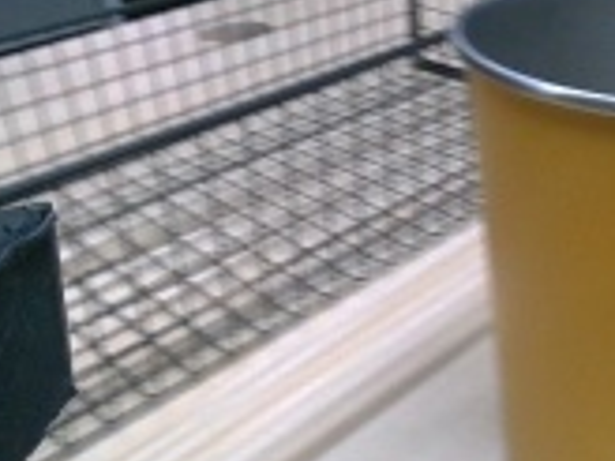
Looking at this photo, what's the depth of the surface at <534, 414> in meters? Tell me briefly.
About 0.168 metres.

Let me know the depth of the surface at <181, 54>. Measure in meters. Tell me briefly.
Approximately 0.521 metres.

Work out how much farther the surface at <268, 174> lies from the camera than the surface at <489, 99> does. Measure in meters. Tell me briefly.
The surface at <268, 174> is farther by 0.219 metres.

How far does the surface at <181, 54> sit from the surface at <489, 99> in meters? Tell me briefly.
Looks like 0.410 metres.

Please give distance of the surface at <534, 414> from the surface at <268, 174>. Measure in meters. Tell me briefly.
The distance is about 0.208 metres.

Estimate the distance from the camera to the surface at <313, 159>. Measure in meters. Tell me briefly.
About 0.364 metres.

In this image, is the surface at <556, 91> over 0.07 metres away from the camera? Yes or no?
Yes

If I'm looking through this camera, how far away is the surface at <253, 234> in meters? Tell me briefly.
Around 0.312 metres.

